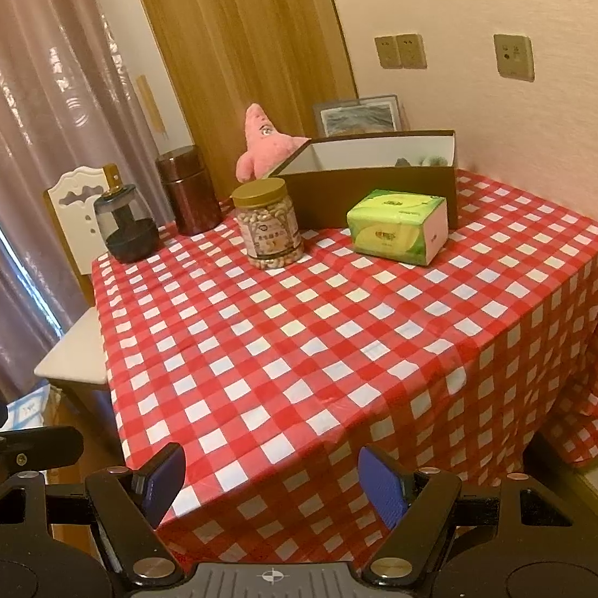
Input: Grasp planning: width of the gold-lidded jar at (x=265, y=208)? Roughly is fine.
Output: about 95 mm
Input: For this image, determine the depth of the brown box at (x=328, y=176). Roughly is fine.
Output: about 658 mm
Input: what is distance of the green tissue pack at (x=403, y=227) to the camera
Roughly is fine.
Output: about 545 mm
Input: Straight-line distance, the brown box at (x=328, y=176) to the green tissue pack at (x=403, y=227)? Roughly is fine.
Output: about 194 mm
